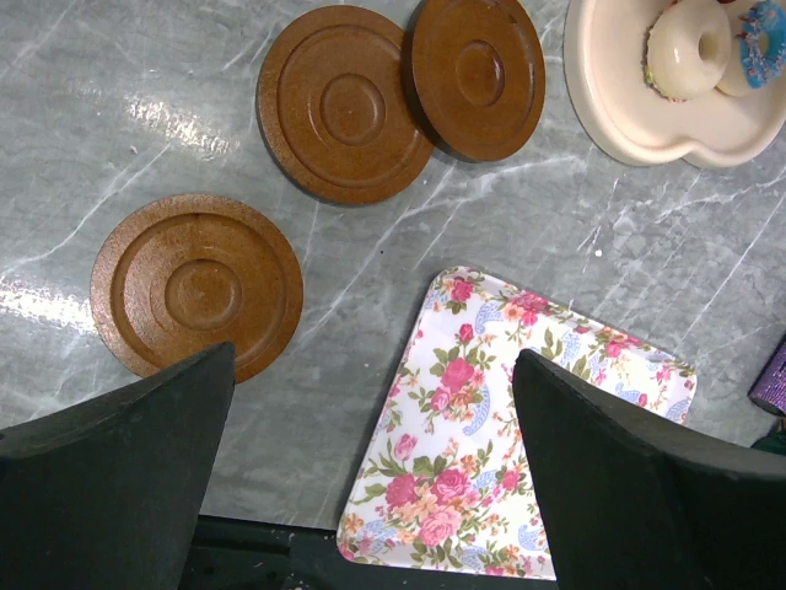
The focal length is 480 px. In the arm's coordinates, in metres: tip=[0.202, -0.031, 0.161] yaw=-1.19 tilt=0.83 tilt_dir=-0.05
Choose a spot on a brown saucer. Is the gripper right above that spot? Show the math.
Brown saucer: at (194, 273)
Spot straight below the gripper: (279, 293)
Gap right in the image ≈ -0.046 m
Gap up in the image ≈ 0.013 m
Image right, in the arm's axes = (cos(yaw), sin(yaw)) = (cos(-1.19), sin(-1.19)) = (0.372, -0.928)
Image up, in the arm's axes = (-sin(yaw), cos(yaw)) = (0.928, 0.372)
Move = gap right × image right + gap up × image up = -0.046 × (0.372, -0.928) + 0.013 × (0.928, 0.372) = (-0.005, 0.048) m
Target = tip + move = (0.202, -0.031) + (-0.005, 0.048) = (0.197, 0.017) m
Distance to move = √((-0.005)² + 0.048²) = 0.048 m
Lined up (within 0.02 m)? 0.048 ≥ 0.02, so no
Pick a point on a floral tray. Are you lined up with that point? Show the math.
Floral tray: at (443, 497)
Spot straight below the gripper: (279, 293)
Gap right in the image ≈ 0.120 m
Gap up in the image ≈ -0.160 m
Image right, in the arm's axes = (cos(yaw), sin(yaw)) = (cos(-1.19), sin(-1.19)) = (0.372, -0.928)
Image up, in the arm's axes = (-sin(yaw), cos(yaw)) = (0.928, 0.372)
Move = gap right × image right + gap up × image up = 0.120 × (0.372, -0.928) + (-0.160) × (0.928, 0.372) = (-0.104, -0.171) m
Target = tip + move = (0.202, -0.031) + (-0.104, -0.171) = (0.098, -0.202) m
Distance to move = √((-0.104)² + (-0.171)²) = 0.200 m
Lined up (within 0.02 m)? 0.200 ≥ 0.02, so no
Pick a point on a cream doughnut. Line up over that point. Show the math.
Cream doughnut: at (689, 43)
Spot straight below the gripper: (279, 293)
Gap right in the image ≈ 0.289 m
Gap up in the image ≈ 0.173 m
Image right, in the arm's axes = (cos(yaw), sin(yaw)) = (cos(-1.19), sin(-1.19)) = (0.372, -0.928)
Image up, in the arm's axes = (-sin(yaw), cos(yaw)) = (0.928, 0.372)
Move = gap right × image right + gap up × image up = 0.289 × (0.372, -0.928) + 0.173 × (0.928, 0.372) = (0.268, -0.204) m
Target = tip + move = (0.202, -0.031) + (0.268, -0.204) = (0.470, -0.235) m
Distance to move = √(0.268² + (-0.204)²) = 0.337 m
Lined up to begin with (within 0.02 m)? 0.337 ≥ 0.02, so no
